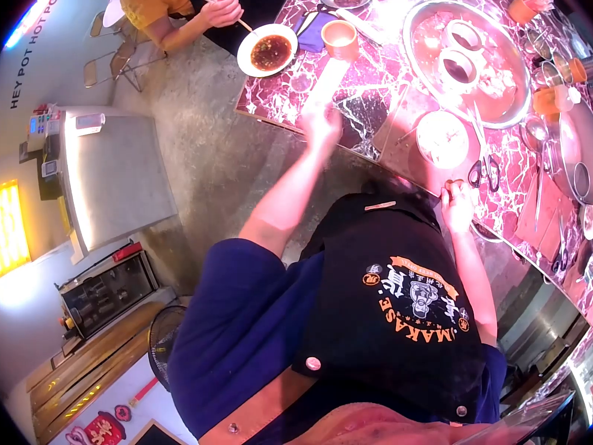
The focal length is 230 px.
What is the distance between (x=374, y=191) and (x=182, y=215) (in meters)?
1.600

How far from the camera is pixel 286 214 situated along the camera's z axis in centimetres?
43.2

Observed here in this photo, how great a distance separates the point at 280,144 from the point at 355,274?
4.238 ft

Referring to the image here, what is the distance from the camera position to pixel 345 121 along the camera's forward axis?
0.538m

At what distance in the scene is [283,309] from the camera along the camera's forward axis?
222 millimetres

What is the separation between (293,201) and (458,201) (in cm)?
39.1

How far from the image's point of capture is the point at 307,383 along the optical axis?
0.163m

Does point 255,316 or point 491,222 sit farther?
point 491,222

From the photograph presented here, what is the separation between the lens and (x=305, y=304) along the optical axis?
22.9 centimetres

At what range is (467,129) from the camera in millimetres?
431

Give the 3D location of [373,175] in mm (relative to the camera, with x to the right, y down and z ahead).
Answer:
(471, -289, 1314)

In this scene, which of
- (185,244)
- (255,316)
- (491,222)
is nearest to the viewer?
(255,316)

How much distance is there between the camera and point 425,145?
17.71 inches

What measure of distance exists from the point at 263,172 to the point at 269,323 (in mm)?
1407

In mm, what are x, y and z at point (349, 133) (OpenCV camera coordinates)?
(135, -230, 542)

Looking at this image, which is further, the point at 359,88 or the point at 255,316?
the point at 359,88

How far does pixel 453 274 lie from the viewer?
280 mm

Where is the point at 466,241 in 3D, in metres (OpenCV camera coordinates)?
(0.384, 0.041, 0.408)

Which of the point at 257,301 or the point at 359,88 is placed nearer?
the point at 257,301

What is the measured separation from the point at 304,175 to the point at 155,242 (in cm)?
235.9

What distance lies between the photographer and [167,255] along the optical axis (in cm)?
210.5

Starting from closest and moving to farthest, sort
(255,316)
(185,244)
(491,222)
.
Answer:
1. (255,316)
2. (491,222)
3. (185,244)

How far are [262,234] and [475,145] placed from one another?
0.577 m
